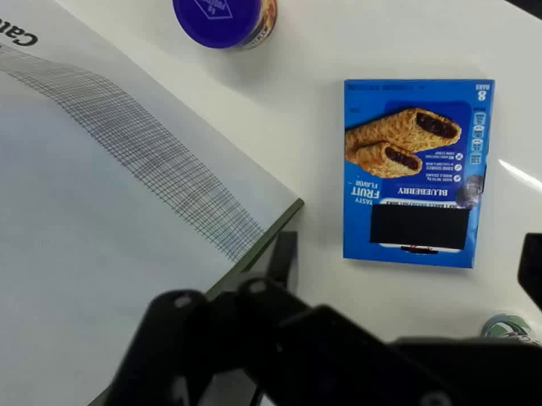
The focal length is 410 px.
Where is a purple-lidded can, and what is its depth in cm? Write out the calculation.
Location: (223, 20)
Edge pixels: (180, 24), (274, 24)
Size in pixels = 274 - 180 = 94 px
Actual size ≈ 9.4 cm
Depth = focal length · actual size / size in pixels = 410 · 9.4 / 94 = 41.0 cm
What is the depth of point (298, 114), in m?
0.472
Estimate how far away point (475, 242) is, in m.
0.440
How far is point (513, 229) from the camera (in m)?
0.467
